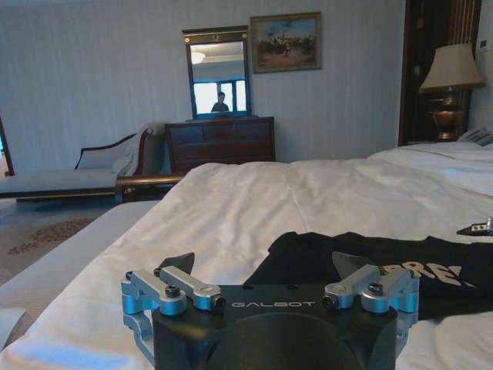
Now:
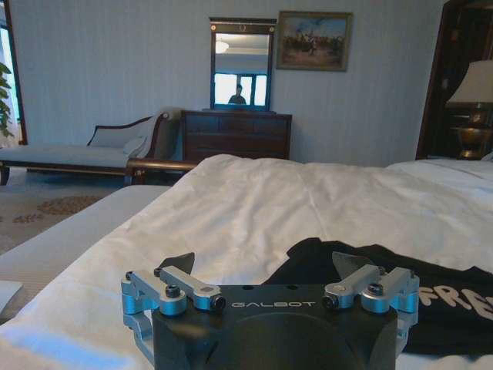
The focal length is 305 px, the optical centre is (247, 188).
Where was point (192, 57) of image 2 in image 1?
[170, 71]
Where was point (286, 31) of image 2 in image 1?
[259, 36]
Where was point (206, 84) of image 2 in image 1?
[186, 95]
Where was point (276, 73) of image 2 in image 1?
[254, 78]
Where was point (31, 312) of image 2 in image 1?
[37, 329]
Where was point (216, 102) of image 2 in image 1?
[199, 112]
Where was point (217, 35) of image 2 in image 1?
[192, 46]
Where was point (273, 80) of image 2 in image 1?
[251, 85]
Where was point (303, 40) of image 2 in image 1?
[276, 43]
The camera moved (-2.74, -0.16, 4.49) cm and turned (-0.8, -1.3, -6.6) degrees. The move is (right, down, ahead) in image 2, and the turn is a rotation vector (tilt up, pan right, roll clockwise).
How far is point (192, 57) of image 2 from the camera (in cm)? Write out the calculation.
Same point in image 1: (170, 71)
Lens distortion: small
Corrected for the turn = (170, 71) rotated by (0.8, 1.3, 6.6) degrees = (191, 59)
Parallax in y = 59 − 57 = 2 px, too small to triangulate
Estimated depth ≈ 352.0 cm
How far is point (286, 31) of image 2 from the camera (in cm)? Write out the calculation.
Same point in image 1: (259, 36)
Lens distortion: small
Corrected for the turn = (259, 36) rotated by (0.8, 1.3, 6.6) degrees = (284, 33)
Parallax in x = 284 − 286 = -2 px, too small to triangulate
Estimated depth ≈ 340.8 cm
